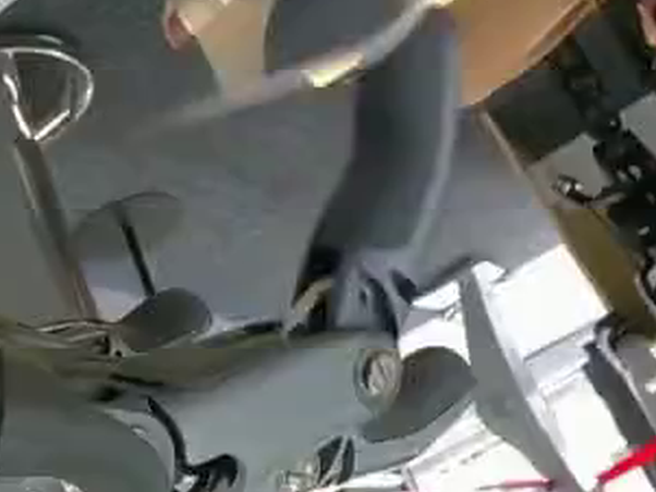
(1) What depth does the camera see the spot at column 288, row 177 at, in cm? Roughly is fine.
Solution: roughly 235 centimeters
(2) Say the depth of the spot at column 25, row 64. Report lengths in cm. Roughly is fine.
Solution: roughly 156 centimeters
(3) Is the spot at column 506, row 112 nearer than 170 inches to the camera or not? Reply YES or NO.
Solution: YES
